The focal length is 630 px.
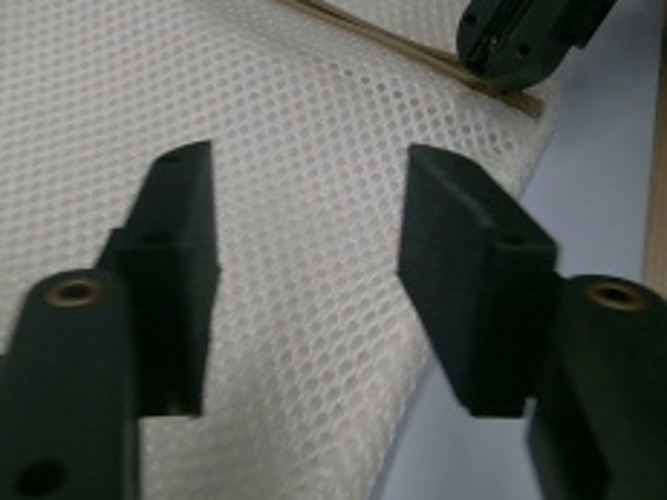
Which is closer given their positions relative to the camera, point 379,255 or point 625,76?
point 379,255

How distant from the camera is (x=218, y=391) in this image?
0.439 ft

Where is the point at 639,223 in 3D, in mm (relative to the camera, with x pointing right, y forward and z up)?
(84, 182, 8)

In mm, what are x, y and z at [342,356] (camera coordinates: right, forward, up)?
(2, 140, -23)

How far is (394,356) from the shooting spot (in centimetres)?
14.1

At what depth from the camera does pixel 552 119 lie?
0.638 feet

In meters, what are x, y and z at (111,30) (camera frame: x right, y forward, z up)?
(-0.068, 0.182, 0.067)

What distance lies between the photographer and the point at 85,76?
17.4cm

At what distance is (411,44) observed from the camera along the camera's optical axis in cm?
19.1

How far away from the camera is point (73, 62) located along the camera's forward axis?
17.5 cm

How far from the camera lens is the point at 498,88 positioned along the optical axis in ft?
0.565

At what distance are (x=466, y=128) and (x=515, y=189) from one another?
22 mm

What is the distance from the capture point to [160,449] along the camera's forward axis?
0.404 feet

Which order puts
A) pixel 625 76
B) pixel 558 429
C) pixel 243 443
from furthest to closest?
pixel 625 76
pixel 243 443
pixel 558 429

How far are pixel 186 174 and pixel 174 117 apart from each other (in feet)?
0.278

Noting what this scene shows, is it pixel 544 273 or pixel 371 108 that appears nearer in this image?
pixel 544 273

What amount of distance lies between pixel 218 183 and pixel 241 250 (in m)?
0.021

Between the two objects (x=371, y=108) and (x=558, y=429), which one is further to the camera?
(x=371, y=108)

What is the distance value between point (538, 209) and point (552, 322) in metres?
0.106

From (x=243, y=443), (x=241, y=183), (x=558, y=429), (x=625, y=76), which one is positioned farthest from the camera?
(x=625, y=76)

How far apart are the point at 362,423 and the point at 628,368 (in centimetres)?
7.4

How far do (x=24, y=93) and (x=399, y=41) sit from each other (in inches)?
4.40

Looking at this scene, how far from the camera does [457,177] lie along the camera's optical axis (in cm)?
9.4
